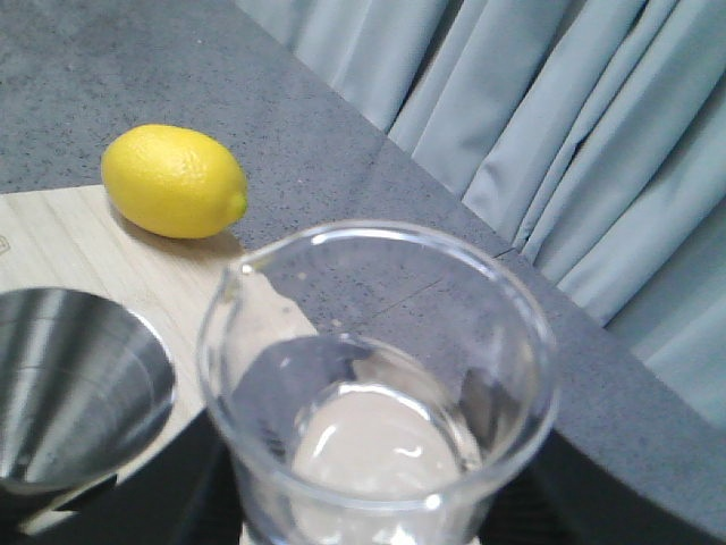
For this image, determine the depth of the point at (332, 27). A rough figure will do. 70 cm.
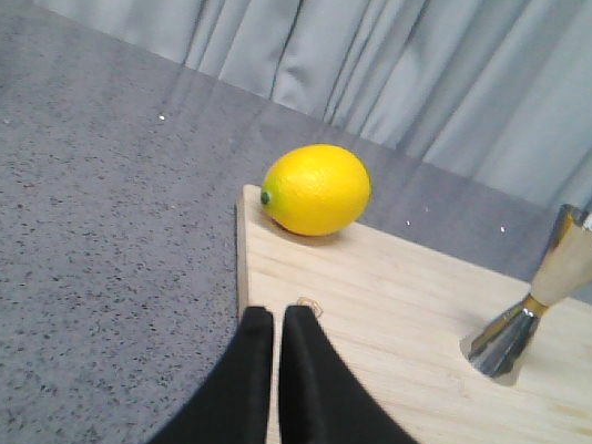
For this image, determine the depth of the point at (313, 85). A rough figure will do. 73 cm.
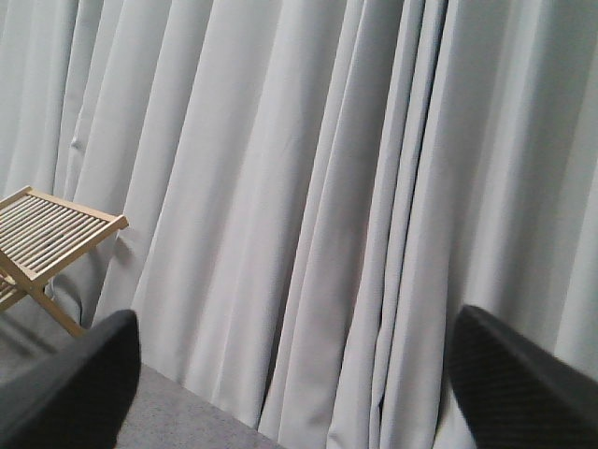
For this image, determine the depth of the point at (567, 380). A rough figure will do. 8 cm.
